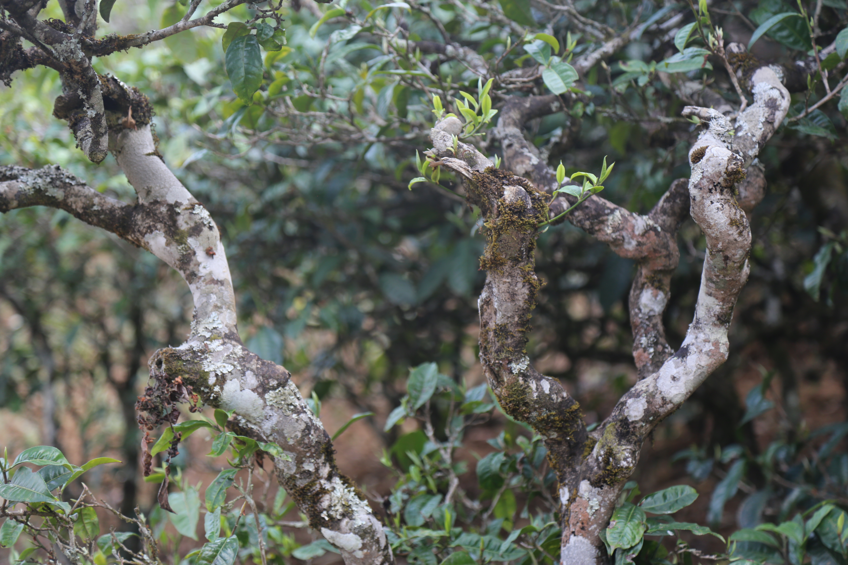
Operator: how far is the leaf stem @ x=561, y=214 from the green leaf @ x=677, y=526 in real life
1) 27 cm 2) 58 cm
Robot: 1
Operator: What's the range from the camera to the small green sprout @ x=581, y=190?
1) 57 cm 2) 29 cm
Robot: 1
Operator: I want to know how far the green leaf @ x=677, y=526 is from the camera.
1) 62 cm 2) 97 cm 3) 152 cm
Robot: 1
